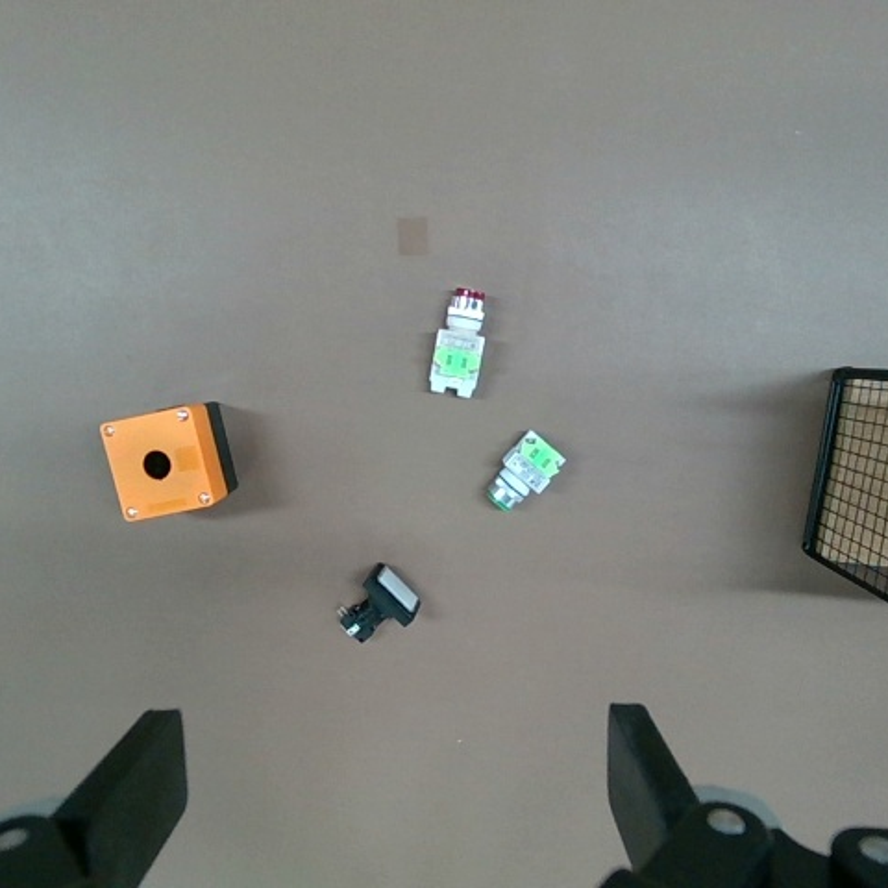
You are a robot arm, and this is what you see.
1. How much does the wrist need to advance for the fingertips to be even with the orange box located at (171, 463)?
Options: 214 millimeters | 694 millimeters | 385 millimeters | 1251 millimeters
385 millimeters
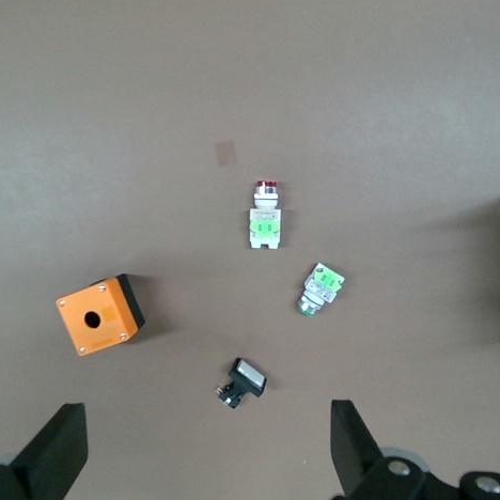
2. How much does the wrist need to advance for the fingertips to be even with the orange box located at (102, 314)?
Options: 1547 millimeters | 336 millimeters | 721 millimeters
336 millimeters
